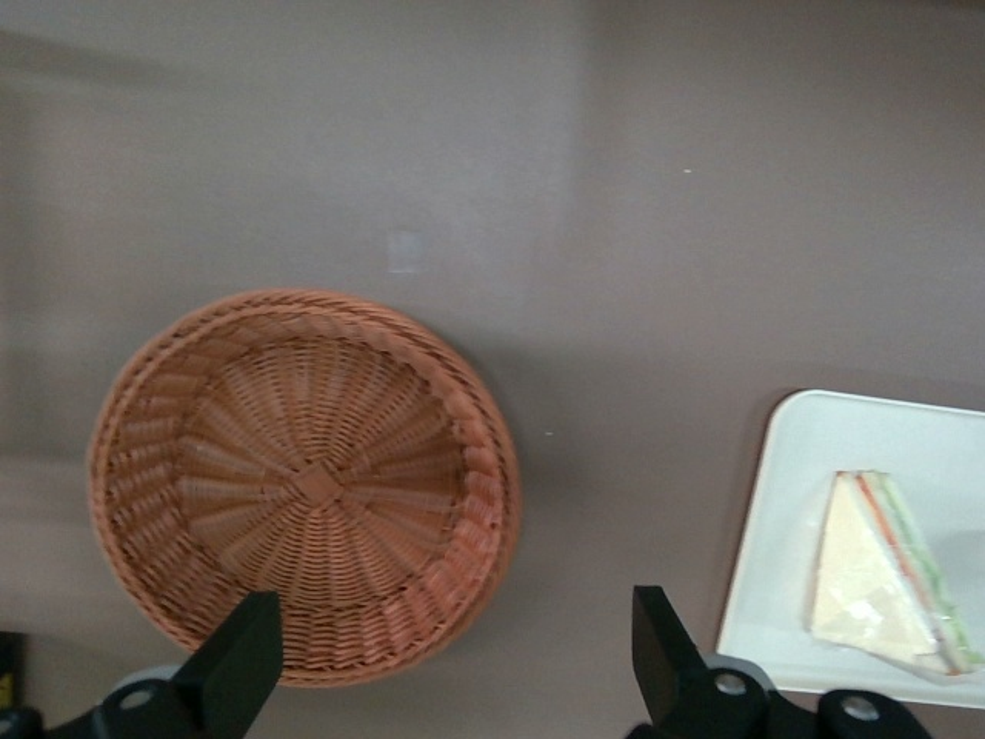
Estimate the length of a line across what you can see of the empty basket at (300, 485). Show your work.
True size ≈ 29.5 cm
Edges: (103, 410), (509, 559)
Size in pixels = √((509 - 103)² + (559 - 410)²) = 432 px
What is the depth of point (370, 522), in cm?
46.7
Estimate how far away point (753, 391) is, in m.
0.476
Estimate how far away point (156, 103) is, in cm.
41.5
